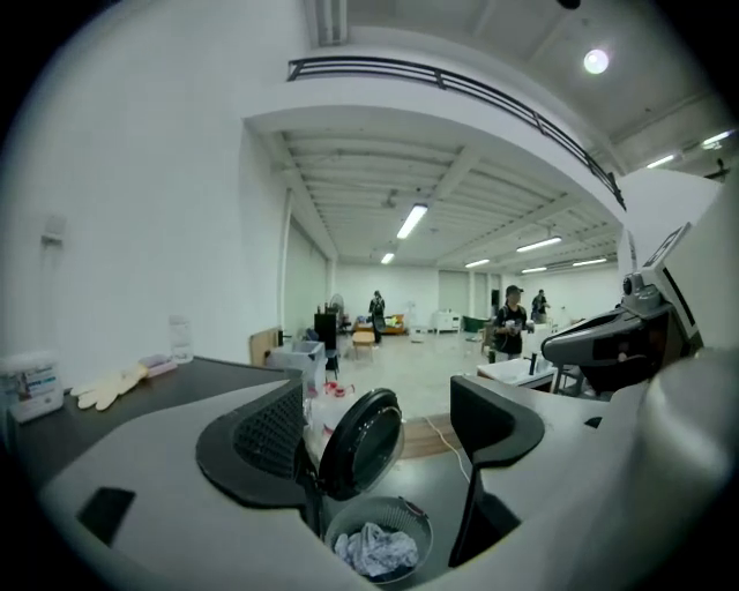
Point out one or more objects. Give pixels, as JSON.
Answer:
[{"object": "basket", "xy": [404, 514]}]

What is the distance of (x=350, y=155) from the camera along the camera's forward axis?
1660mm

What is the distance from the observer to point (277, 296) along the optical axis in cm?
188.3

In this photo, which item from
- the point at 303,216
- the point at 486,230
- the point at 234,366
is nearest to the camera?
the point at 234,366

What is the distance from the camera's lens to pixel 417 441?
113.4cm

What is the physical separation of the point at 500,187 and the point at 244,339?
3.516m

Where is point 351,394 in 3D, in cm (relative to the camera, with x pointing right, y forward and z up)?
(-16.4, 112.4, -70.0)

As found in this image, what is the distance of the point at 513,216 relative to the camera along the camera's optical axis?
2.624 meters

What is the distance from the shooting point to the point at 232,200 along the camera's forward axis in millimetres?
974

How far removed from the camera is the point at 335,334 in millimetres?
3053

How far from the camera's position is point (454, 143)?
1.370m

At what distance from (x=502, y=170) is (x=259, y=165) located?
2689 millimetres

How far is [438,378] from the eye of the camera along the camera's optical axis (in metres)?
2.723

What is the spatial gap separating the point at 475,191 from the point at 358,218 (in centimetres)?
215.2

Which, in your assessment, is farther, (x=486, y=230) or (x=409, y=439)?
(x=486, y=230)

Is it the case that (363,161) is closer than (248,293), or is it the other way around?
(248,293)

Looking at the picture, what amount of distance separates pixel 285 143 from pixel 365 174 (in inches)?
40.89

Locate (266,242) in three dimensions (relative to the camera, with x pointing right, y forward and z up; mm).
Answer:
(-1100, 1564, 526)
